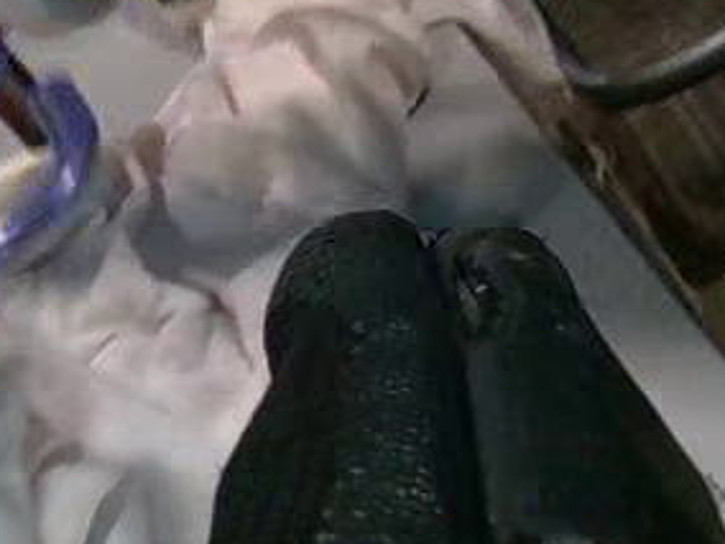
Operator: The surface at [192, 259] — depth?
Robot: approx. 10.2 in
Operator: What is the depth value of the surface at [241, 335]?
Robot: approx. 9.6 in
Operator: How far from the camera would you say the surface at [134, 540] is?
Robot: approx. 7.9 in
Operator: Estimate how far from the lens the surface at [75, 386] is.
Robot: approx. 9.3 in
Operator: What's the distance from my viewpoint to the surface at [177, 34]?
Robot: approx. 16.2 in
